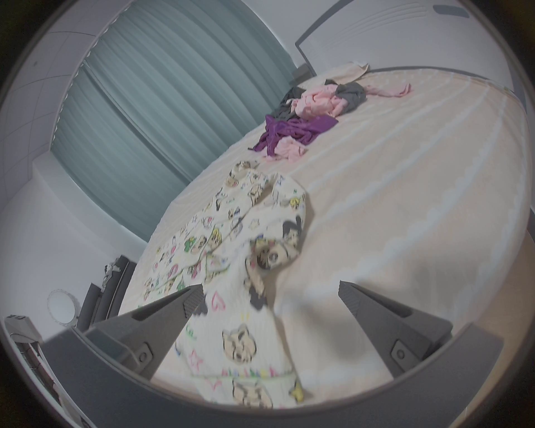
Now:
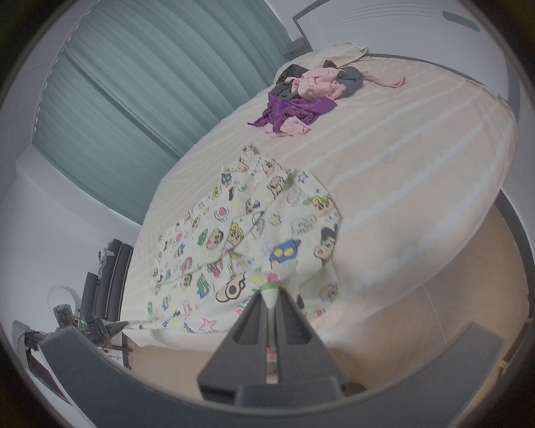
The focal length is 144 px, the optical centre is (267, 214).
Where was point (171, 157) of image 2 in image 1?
[181, 181]
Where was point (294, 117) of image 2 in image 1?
[289, 137]
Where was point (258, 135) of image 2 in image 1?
[256, 159]
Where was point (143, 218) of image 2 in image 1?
[150, 235]
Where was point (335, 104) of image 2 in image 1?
[336, 121]
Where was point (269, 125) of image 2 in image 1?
[266, 149]
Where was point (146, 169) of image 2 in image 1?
[157, 191]
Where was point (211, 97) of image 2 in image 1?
[220, 124]
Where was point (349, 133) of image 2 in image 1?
[351, 150]
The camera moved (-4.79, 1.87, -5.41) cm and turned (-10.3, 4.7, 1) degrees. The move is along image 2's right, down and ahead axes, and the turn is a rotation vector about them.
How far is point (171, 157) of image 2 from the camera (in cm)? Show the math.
Match in image 1: (181, 181)
Lens distortion: too large to triangulate
Depth by eye ≈ 146.1 cm
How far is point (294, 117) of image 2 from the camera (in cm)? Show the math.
Match in image 1: (289, 137)
Lens distortion: too large to triangulate
Depth by eye ≈ 33.2 cm
